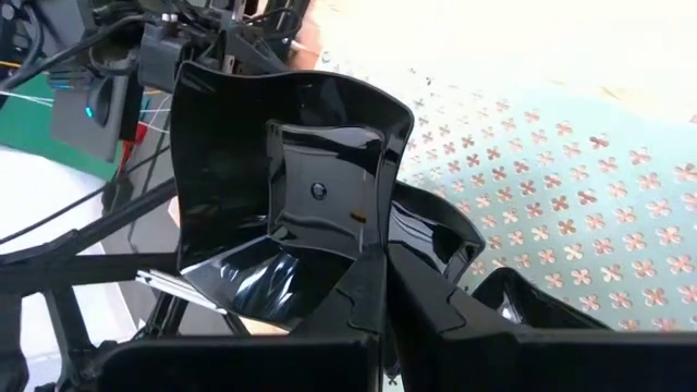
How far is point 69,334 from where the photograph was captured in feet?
2.042

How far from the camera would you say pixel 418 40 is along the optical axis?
1.144 feet

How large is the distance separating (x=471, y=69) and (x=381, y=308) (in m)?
0.165

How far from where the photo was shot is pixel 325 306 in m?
0.067

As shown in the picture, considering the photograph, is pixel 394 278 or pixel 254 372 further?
pixel 394 278

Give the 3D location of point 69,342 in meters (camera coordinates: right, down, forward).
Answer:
(-0.507, 0.258, 0.617)

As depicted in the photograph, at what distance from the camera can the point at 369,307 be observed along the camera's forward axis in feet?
0.216

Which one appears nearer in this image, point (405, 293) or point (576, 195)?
point (405, 293)

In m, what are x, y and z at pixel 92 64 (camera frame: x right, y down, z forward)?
(-0.241, -0.121, 0.319)

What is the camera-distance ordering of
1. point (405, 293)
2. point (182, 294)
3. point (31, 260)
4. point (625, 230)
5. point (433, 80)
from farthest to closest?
point (182, 294)
point (31, 260)
point (433, 80)
point (625, 230)
point (405, 293)

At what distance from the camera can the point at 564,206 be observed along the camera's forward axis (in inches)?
6.30

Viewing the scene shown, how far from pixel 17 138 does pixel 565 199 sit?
10.664ft

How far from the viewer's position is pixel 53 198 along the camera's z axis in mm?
2445

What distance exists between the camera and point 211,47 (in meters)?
0.344

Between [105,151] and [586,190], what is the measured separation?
1.017 meters

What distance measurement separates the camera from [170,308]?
2.242ft
